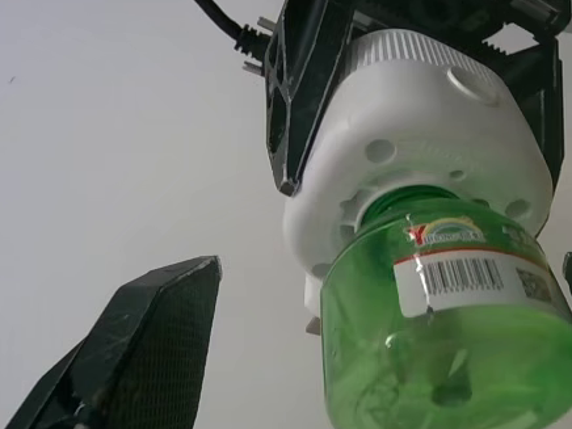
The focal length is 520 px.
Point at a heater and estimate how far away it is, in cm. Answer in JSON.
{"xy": [415, 148], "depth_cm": 10.1}
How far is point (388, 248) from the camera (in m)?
0.092
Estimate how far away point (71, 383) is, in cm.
6.3
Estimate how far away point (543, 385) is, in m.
0.090
